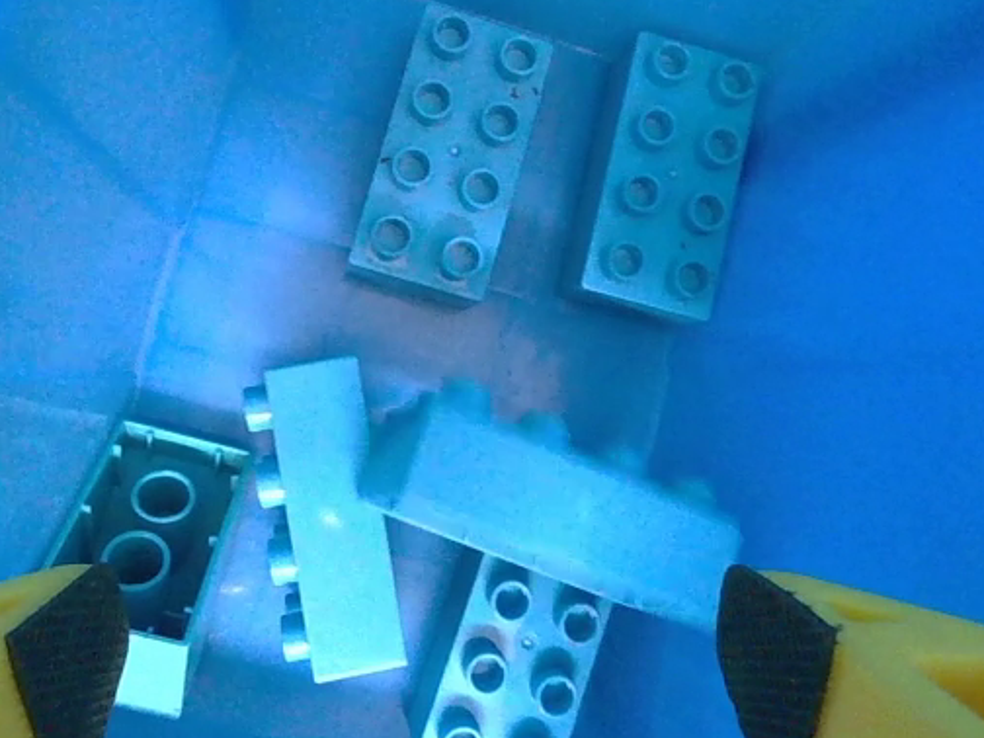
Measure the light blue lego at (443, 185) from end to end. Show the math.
Actual span ≈ 6.4 cm
Endpoints: (412, 289), (492, 22)
Apparent span = √((492 - 412)² + (289 - 22)²) = 279 px
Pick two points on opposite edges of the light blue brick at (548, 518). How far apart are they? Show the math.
Actual span ≈ 2.2 cm
Endpoints: (529, 567), (574, 453)
Apparent span = √((574 - 529)² + (567 - 453)²) = 123 px
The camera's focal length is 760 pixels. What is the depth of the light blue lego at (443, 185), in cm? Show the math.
Depth = focal length · actual span / apparent span = 760 · 6.4 / 279 = 17.4 cm
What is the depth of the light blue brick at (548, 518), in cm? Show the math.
Depth = focal length · actual span / apparent span = 760 · 2.2 / 123 = 13.6 cm
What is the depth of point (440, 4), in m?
0.19
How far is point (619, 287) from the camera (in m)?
0.17
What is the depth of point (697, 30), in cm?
17.0
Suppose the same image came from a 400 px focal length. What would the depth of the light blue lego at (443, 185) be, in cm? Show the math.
Depth = focal length · actual span / apparent span = 400 · 6.4 / 279 = 9.2 cm
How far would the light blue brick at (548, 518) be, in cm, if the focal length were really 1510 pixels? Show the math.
Depth = focal length · actual span / apparent span = 1510 · 2.2 / 123 = 27.0 cm
